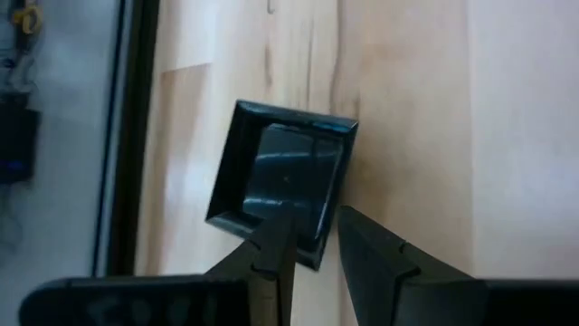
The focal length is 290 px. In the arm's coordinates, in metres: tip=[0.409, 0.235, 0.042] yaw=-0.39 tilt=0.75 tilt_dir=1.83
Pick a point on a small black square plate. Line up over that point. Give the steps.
Small black square plate: at (288, 145)
Where the gripper would land: (330, 217)
Offset right in the image ≈ -0.020 m
Offset up in the image ≈ 0.034 m
Image right, in the arm's axes = (cos(yaw), sin(yaw)) = (cos(-0.39), sin(-0.39)) = (0.925, -0.380)
Image up, in the arm's axes = (-sin(yaw), cos(yaw)) = (0.380, 0.925)
Move = offset right · image right + offset up · image up = -0.020 · (0.925, -0.380) + 0.034 · (0.380, 0.925) = (-0.006, 0.039) m
Goal = tip + move = (0.409, 0.235) + (-0.006, 0.039) = (0.403, 0.274) m
Distance to move = √((-0.006)² + 0.039²) = 0.039 m
Lined up already (within 0.02 m)? 0.039 ≥ 0.02, so no
